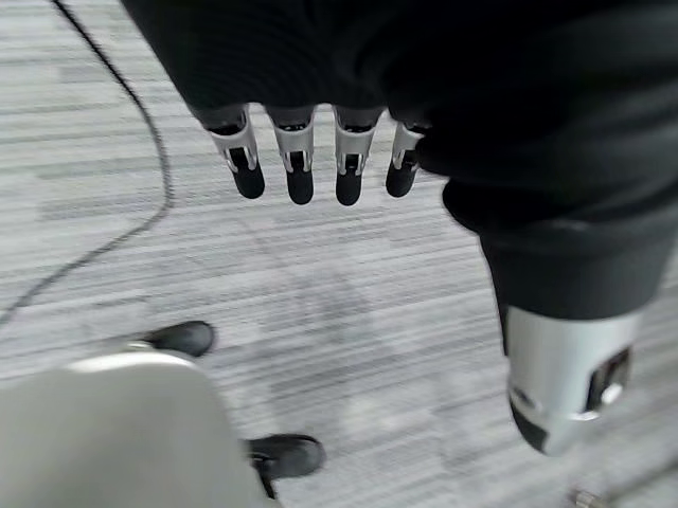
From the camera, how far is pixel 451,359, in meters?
Depth: 0.691m.
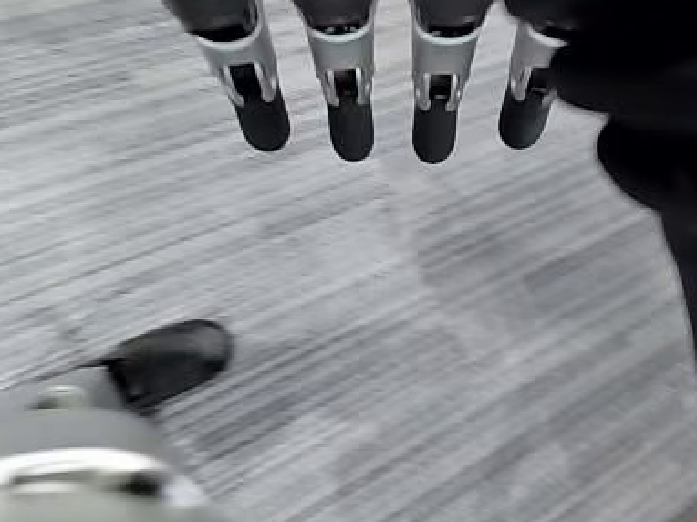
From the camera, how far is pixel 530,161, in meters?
Depth: 0.733m.
